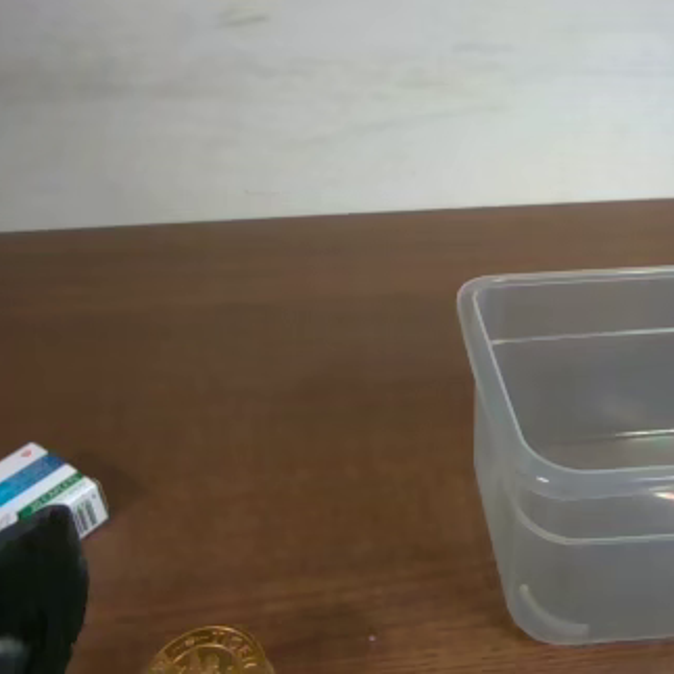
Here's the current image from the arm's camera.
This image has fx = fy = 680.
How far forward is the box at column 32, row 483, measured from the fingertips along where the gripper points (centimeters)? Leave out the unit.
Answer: 16.3
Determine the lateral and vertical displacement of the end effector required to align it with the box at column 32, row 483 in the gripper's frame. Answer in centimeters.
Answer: left 17.2; down 13.4
